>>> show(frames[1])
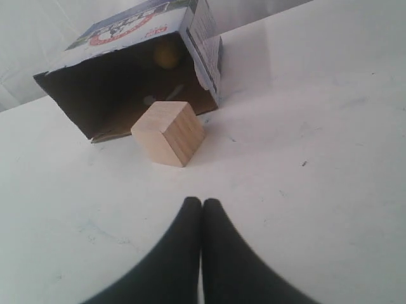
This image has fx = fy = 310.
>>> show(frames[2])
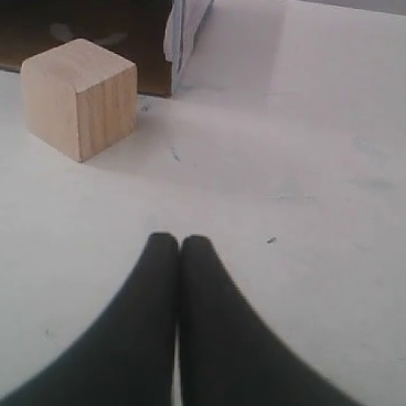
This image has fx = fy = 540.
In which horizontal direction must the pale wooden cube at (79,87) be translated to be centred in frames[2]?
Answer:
Right.
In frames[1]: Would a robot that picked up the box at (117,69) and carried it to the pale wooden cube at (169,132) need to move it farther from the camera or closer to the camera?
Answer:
Closer.
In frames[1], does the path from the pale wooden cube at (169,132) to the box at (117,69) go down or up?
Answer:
Up.
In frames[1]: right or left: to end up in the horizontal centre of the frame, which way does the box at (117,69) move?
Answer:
Right.
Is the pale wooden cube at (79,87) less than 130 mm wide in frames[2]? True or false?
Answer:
True.
